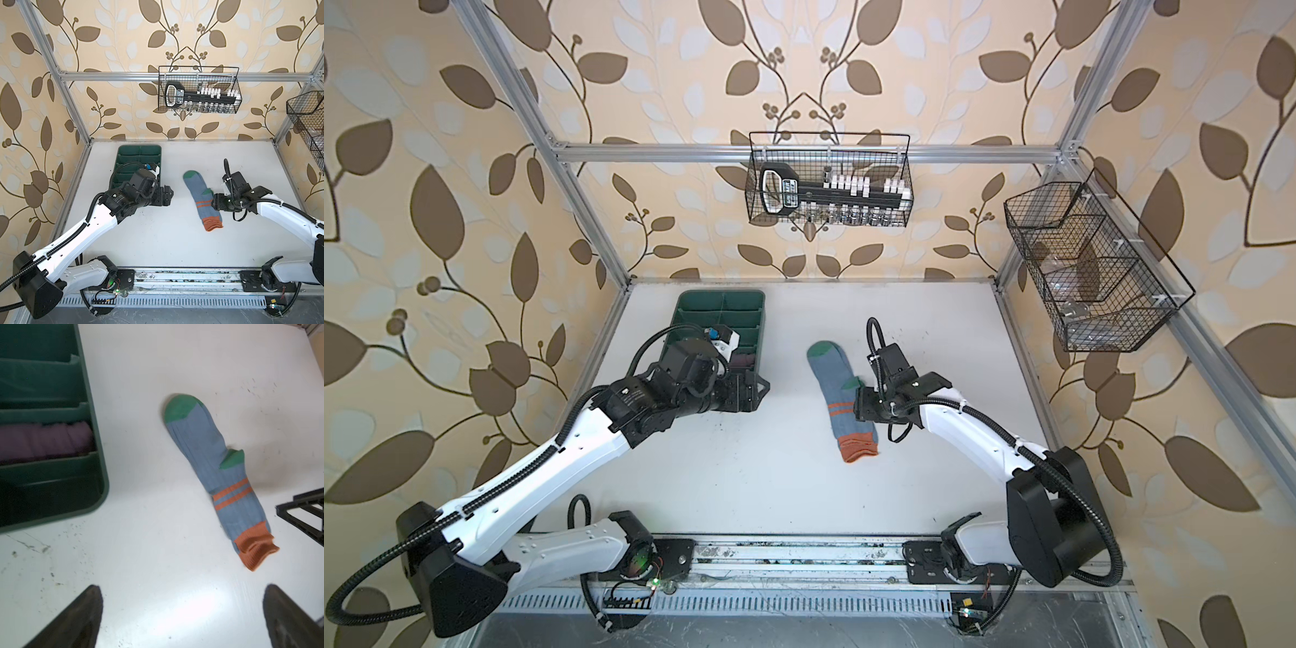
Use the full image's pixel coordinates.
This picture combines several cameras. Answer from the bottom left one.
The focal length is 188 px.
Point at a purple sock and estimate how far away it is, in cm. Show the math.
Position in the image: (38, 442)
Opposite edges: (37, 423), (40, 460)
Size in pixels = √((40 − 37)² + (460 − 423)²) = 37 px
True size ≈ 4.2 cm
Distance from the camera = focal length × true size / size in pixels = 188 × 4.2 / 37 = 21.3 cm
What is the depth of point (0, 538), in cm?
23.0
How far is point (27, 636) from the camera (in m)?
0.220
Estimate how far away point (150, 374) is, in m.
0.360
